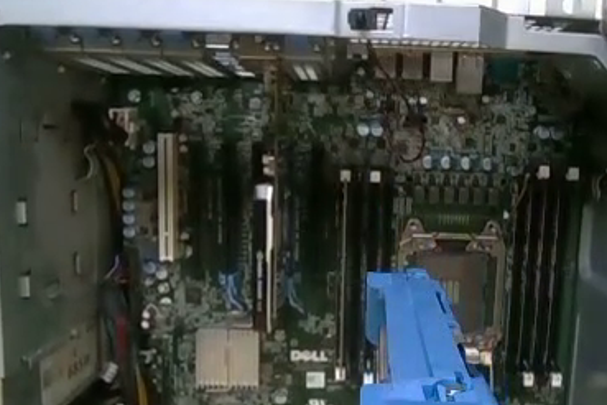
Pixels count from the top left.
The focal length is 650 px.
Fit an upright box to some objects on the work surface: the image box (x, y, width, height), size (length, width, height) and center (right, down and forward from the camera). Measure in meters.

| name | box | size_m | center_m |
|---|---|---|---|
| black plastic part | [250, 143, 30, 190] | [0.118, 0.022, 0.071] | [-0.023, 0.019, 0.426] |

